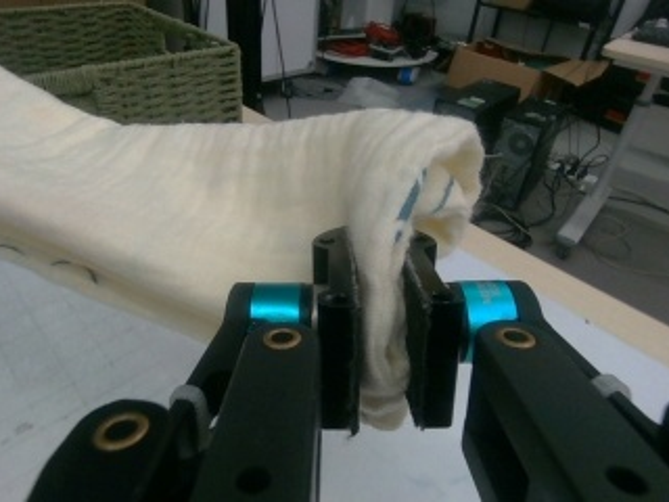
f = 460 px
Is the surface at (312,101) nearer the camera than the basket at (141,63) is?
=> no
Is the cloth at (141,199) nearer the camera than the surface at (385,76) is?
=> yes
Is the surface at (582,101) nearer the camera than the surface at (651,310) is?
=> no
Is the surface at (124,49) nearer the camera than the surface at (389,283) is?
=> no
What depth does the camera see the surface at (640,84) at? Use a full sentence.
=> Relative to the camera, the surface at (640,84) sits at a depth of 2.33 m.
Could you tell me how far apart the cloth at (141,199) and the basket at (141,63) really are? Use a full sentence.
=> In the real scene, the cloth at (141,199) and the basket at (141,63) are separated by 0.30 m, point to point.
